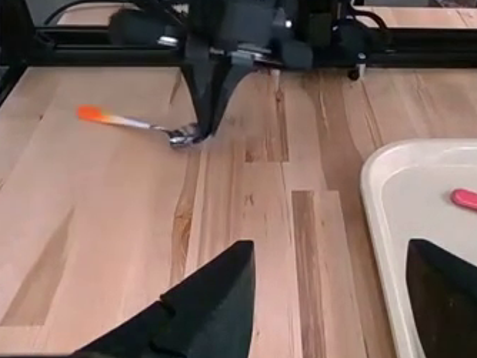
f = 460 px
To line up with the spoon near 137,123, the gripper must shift left.
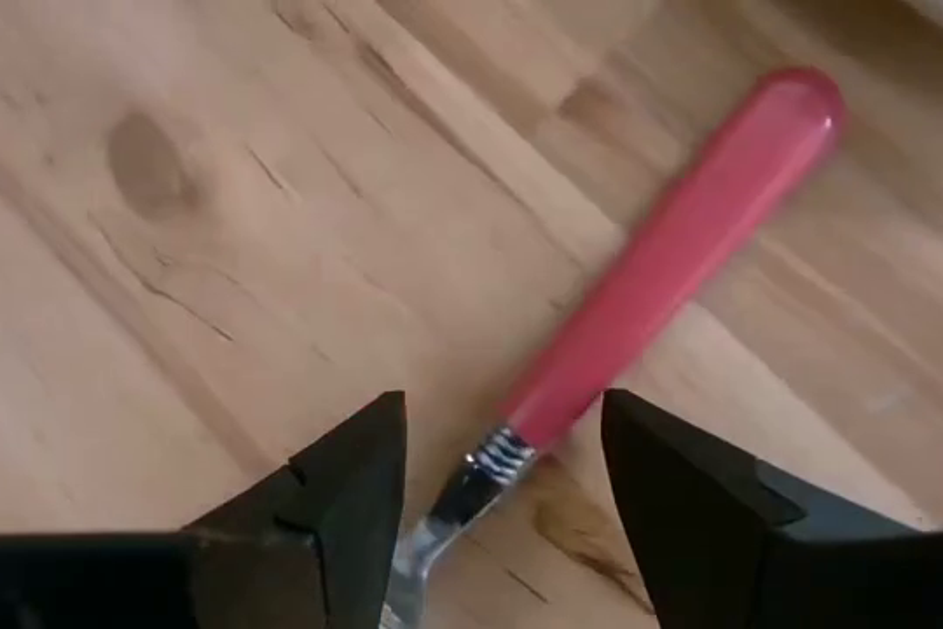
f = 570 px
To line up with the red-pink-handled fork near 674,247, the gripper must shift right.
